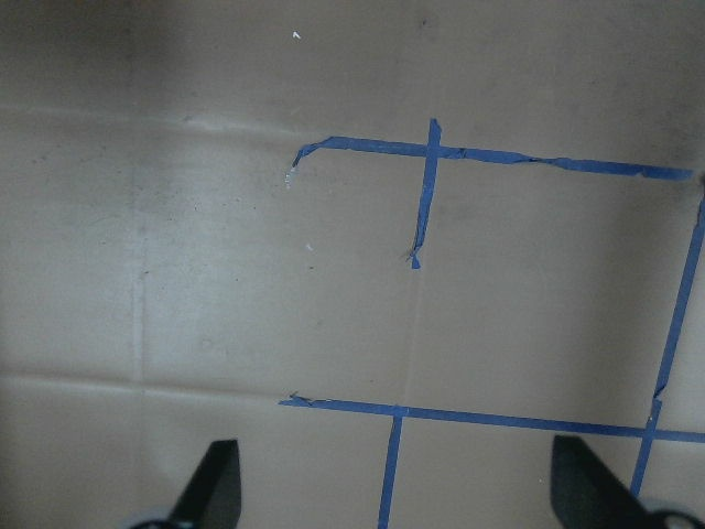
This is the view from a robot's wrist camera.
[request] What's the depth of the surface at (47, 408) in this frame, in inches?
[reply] 19.3
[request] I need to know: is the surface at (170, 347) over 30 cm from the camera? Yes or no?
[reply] Yes.
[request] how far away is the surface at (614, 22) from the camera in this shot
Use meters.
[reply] 0.405
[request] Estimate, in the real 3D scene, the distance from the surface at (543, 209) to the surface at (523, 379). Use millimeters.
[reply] 158
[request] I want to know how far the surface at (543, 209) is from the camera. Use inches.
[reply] 17.3
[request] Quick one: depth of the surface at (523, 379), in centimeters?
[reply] 47.5
